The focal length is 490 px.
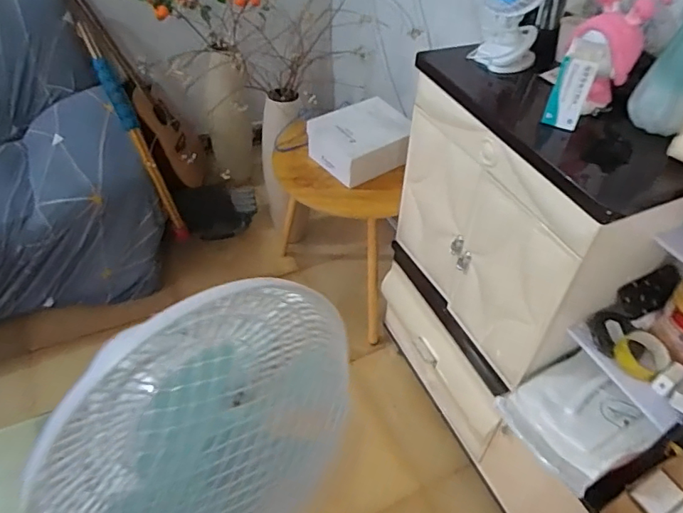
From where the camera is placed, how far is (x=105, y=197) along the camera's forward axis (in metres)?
1.485

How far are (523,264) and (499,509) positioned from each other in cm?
73.7

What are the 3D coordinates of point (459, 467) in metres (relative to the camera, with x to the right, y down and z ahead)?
(0.340, 0.607, 1.390)

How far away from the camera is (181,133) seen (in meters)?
1.982

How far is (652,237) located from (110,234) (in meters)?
1.484

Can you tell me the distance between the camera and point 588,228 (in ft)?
2.600

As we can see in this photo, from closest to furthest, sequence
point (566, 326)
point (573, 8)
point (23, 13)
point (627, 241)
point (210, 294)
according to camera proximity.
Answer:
point (210, 294) < point (627, 241) < point (566, 326) < point (573, 8) < point (23, 13)

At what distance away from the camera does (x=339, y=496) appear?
1.396 metres

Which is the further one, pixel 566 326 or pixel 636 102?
pixel 566 326

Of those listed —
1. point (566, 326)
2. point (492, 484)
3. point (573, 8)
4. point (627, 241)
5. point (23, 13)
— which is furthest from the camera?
point (23, 13)

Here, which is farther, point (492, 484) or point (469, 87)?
point (492, 484)

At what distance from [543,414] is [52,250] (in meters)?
1.423

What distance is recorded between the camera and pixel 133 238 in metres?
1.646

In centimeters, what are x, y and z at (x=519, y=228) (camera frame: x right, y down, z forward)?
(36.7, -5.8, 98.3)

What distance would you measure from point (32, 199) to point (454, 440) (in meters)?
1.381

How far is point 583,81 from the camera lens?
2.724 feet

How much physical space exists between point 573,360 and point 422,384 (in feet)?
1.962

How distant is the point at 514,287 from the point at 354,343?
3.585 feet

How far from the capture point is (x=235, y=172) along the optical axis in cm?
217.2

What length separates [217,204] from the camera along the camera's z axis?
1926mm

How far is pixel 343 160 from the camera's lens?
1.457 metres

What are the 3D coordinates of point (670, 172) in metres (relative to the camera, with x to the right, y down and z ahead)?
(0.570, -0.146, 0.807)

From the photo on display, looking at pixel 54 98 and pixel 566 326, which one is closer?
pixel 566 326
